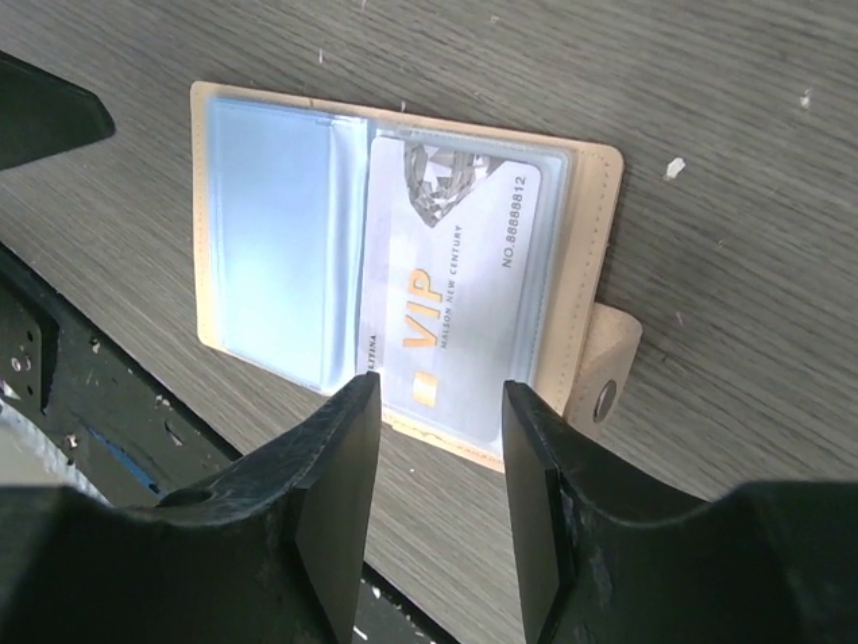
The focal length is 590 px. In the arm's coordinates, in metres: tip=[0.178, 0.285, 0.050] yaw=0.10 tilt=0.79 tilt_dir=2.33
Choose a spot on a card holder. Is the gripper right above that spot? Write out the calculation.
Card holder: pixel (402, 230)
Spot straight below the gripper: (489, 359)
Gap right in the picture ≈ -0.031 m
Gap up in the picture ≈ 0.036 m
Picture right, in the arm's axes = (cos(yaw), sin(yaw)) = (cos(0.10), sin(0.10)) = (0.995, 0.100)
Picture up, in the arm's axes = (-sin(yaw), cos(yaw)) = (-0.100, 0.995)
Move = gap right × picture right + gap up × picture up = -0.031 × (0.995, 0.100) + 0.036 × (-0.100, 0.995) = (-0.034, 0.033) m
Goal = tip + move = (0.178, 0.285) + (-0.034, 0.033) = (0.144, 0.318) m
Distance to move = √((-0.034)² + 0.033²) = 0.047 m
Lined up (within 0.02 m)? 0.047 ≥ 0.02, so no
